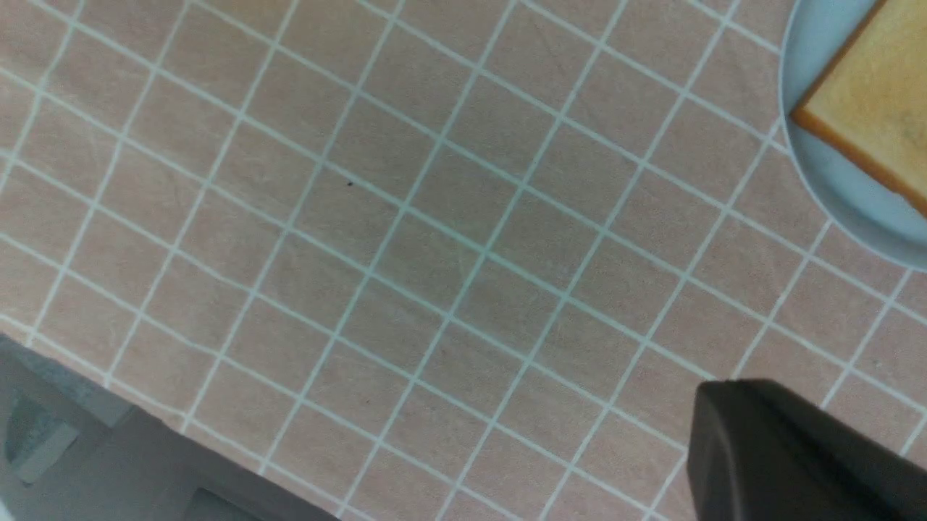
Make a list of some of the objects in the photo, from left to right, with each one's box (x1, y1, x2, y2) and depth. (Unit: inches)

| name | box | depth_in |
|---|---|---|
| light blue plate | [779, 0, 927, 271] | 13.2 |
| bread slice | [791, 0, 927, 216] | 12.3 |

